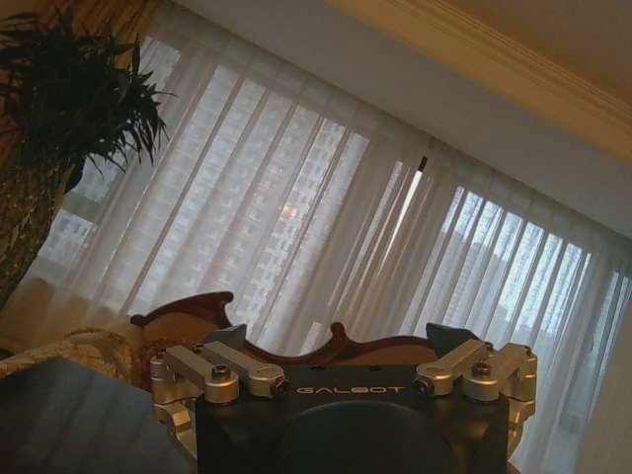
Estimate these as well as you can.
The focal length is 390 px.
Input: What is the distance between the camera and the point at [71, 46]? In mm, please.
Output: 1548 mm.
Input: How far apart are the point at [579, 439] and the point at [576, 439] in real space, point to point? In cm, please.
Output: 2.0 cm.
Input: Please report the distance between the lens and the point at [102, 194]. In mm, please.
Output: 2335 mm.
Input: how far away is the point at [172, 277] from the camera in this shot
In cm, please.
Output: 234.6 cm.
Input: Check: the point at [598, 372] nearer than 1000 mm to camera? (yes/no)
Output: No.
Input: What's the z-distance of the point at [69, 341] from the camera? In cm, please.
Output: 124.9 cm.
